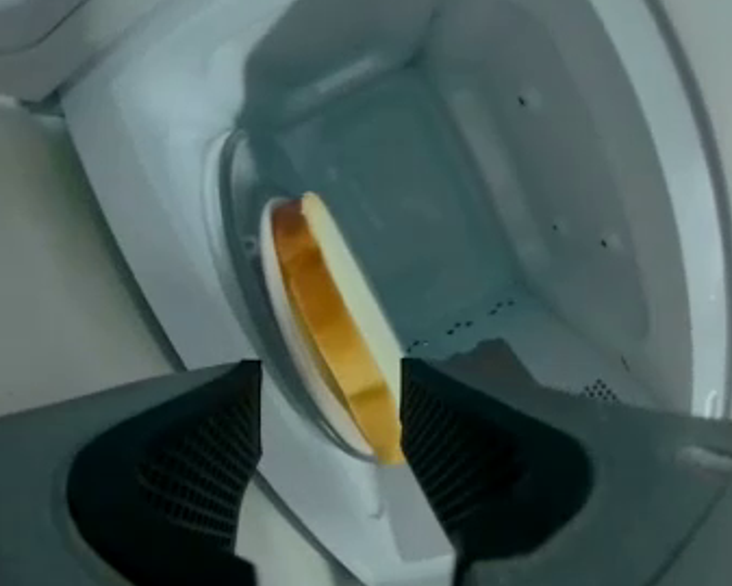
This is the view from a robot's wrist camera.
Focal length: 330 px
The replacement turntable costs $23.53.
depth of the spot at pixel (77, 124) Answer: 3.6 in
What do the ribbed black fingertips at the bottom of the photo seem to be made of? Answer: They seem to be made of rubber or soft plastic.
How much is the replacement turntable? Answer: $23.53
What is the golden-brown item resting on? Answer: a white plate
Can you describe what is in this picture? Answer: A two-fingered gripper reaches toward a plate holding a bread-like piece of food with a brown edge inside an open white microwave.
